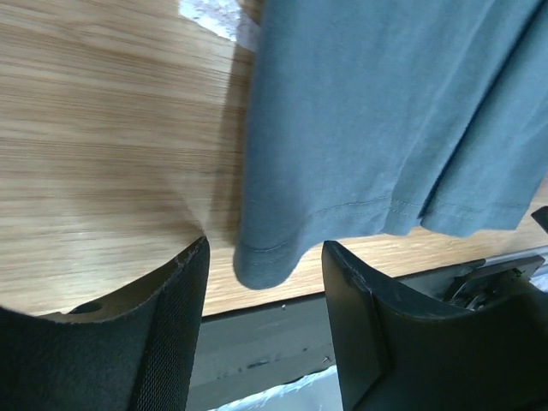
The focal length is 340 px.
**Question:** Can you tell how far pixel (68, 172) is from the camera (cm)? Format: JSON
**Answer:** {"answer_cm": 10}

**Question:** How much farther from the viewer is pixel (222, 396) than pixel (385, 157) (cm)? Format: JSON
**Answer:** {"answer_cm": 8}

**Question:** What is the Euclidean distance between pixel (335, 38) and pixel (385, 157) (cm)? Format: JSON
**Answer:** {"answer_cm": 7}

